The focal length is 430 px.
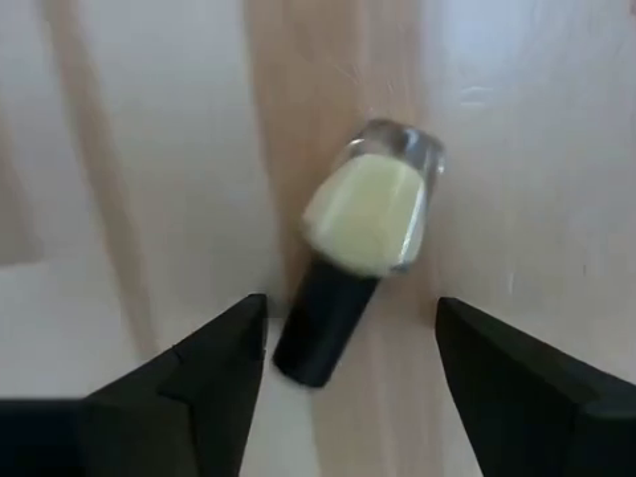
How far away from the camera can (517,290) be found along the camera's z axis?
0.109 metres

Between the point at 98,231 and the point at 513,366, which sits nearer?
the point at 513,366

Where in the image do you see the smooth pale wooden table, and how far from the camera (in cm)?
[126,158], 10.2 cm

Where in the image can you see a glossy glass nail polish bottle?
[367,199]

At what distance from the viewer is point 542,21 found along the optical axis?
9.3 centimetres

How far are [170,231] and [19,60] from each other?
2.03 inches

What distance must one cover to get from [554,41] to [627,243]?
0.052 metres

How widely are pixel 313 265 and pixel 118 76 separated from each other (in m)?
0.062

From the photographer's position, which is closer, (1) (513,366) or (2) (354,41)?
(1) (513,366)

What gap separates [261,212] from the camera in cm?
10.5

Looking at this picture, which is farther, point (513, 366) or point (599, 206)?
point (599, 206)

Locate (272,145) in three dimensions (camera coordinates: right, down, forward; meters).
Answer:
(-0.011, -0.022, 0.101)

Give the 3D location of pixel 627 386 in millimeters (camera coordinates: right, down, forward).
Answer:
(44, 21, 61)

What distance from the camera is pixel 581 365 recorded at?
0.220 ft

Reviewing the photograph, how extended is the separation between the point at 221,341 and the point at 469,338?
0.048 meters

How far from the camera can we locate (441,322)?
3.86 inches

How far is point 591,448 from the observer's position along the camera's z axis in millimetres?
55

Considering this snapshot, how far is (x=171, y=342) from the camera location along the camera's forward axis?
0.376ft

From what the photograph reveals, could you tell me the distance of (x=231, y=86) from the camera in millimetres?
98
